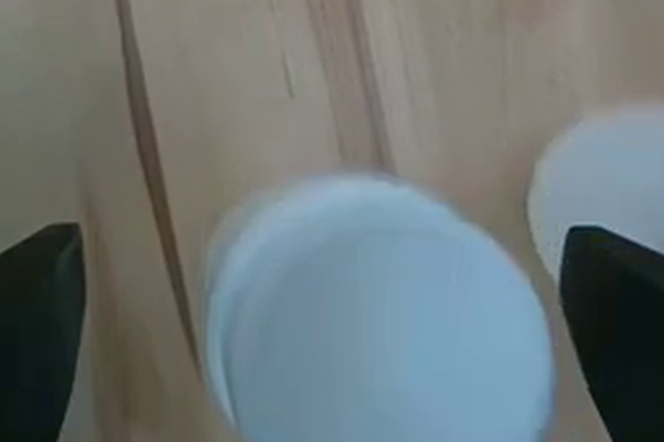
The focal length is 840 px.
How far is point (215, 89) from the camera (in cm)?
16.5
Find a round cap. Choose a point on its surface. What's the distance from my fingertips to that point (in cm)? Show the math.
Where the fingertips would meet: pixel (330, 262), depth ≈ 11.0 cm
Round cap: pixel (381, 368), depth ≈ 9.3 cm
Forward = object depth - fingertip depth = 9.3 - 11.0 = -1.7 cm
Right of the fingertips ≈ 0.4 cm
Down from the fingertips ≈ 0.9 cm
Total distance = sqrt(forward^2 + right^2 + down^2) = sqrt((-1.7)^2 + 0.4^2 + 0.9^2) = 2.0 cm
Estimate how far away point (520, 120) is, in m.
0.168
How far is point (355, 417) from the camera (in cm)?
9.2
